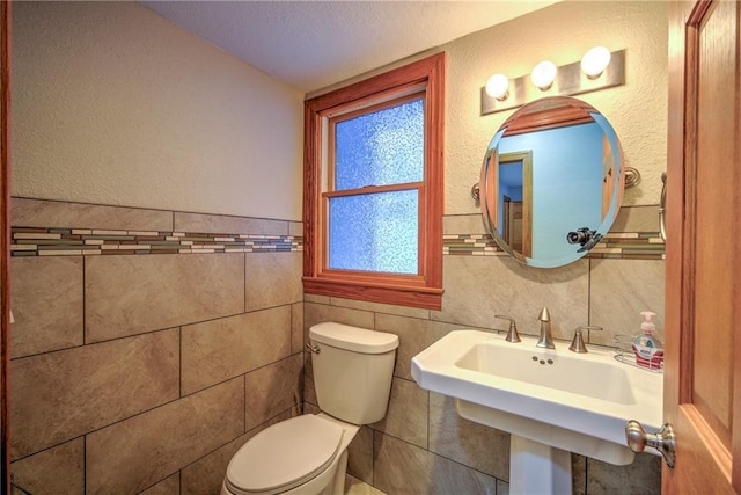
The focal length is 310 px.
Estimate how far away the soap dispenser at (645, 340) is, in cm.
98.4
